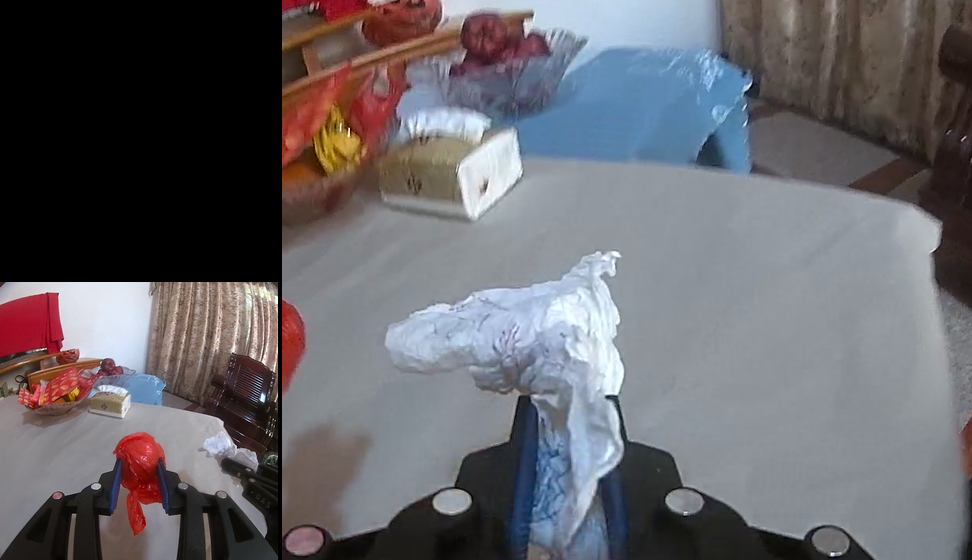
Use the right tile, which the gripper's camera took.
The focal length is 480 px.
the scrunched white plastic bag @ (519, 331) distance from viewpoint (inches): 4
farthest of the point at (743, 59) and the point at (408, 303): point at (743, 59)
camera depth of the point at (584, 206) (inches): 16
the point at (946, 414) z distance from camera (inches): 8
